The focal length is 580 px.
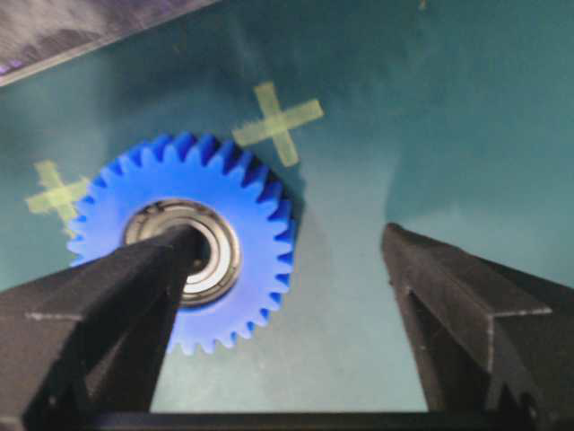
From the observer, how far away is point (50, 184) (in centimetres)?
17.8

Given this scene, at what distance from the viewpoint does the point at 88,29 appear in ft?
0.480

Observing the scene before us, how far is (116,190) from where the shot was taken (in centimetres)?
16.0

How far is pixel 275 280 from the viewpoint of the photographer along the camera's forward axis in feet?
0.545

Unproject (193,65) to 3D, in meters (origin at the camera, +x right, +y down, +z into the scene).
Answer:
(-0.025, -0.045, 0.164)

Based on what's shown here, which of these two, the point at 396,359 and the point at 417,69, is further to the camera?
the point at 396,359

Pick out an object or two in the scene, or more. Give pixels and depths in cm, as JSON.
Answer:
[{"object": "small gear", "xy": [243, 206], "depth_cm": 15.9}]

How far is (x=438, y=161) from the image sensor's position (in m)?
0.171

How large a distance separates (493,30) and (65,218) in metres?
0.137

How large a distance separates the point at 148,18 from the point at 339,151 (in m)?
0.064

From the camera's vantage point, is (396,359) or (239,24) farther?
(396,359)

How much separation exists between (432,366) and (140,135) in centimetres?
10.4

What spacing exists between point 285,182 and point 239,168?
0.074ft

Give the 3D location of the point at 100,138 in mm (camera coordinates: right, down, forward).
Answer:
(-54, -25, 173)

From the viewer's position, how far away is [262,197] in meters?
0.163

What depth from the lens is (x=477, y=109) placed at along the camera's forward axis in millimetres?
165

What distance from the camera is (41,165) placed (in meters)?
0.176
